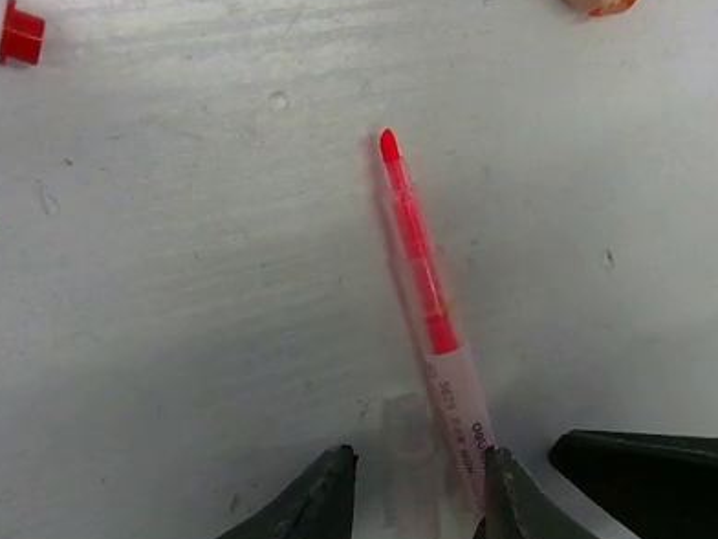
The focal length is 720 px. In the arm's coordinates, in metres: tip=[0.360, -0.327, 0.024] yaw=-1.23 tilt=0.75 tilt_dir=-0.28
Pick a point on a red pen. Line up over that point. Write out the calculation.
Red pen: at (449, 367)
Going straight down, the gripper lands at: (404, 436)
Error right in the picture ~ 0.009 m
Error up in the picture ~ 0.016 m
Picture right, in the arm's axes = (cos(yaw), sin(yaw)) = (cos(-1.23), sin(-1.23)) = (0.334, -0.942)
Picture up, in the arm's axes = (-sin(yaw), cos(yaw)) = (0.942, 0.334)
Move = error right * picture right + error up * picture up = 0.009 * (0.334, -0.942) + 0.016 * (0.942, 0.334) = (0.018, -0.003) m
Target = tip + move = (0.360, -0.327) + (0.018, -0.003) = (0.378, -0.330) m
Length of the move = sqrt(0.018**2 + (-0.003)**2) = 0.018 m
Already lined up (within 0.02 m)? 0.018 < 0.02, so yes
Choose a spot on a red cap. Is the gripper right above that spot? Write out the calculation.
Red cap: at (22, 33)
Going straight down, the gripper lands at: (404, 436)
Error right in the picture ~ -0.063 m
Error up in the picture ~ 0.076 m
Picture right, in the arm's axes = (cos(yaw), sin(yaw)) = (cos(-1.23), sin(-1.23)) = (0.334, -0.942)
Picture up, in the arm's axes = (-sin(yaw), cos(yaw)) = (0.942, 0.334)
Move = error right * picture right + error up * picture up = -0.063 * (0.334, -0.942) + 0.076 * (0.942, 0.334) = (0.051, 0.085) m
Target = tip + move = (0.360, -0.327) + (0.051, 0.085) = (0.411, -0.242) m
Length of the move = sqrt(0.051**2 + 0.085**2) = 0.099 m
Lined up (within 0.02 m)? 0.099 >= 0.02, so no
